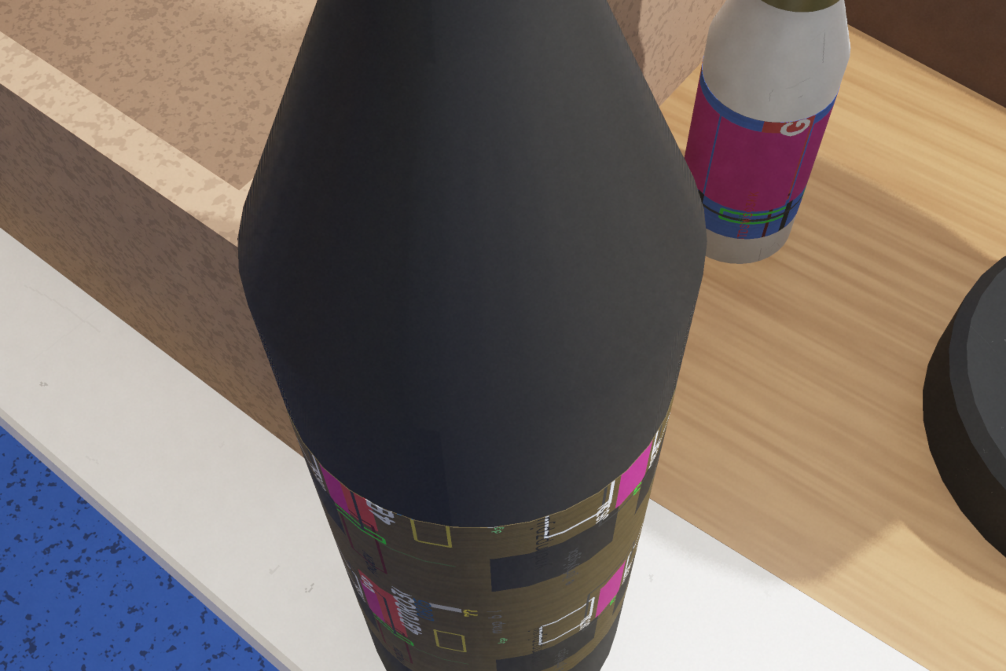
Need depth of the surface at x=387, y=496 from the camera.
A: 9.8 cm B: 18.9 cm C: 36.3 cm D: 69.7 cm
B
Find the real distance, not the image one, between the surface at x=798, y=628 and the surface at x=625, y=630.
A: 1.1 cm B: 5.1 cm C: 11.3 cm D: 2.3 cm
B
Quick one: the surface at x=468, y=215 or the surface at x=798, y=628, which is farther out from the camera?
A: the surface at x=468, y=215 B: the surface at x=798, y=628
B
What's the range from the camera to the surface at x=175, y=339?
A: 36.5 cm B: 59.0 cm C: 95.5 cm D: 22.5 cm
A
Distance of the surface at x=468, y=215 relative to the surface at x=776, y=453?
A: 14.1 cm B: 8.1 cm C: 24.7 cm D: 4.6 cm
C
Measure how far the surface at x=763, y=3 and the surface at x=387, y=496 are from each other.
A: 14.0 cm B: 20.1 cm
B
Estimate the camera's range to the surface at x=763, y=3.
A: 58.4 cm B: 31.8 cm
B
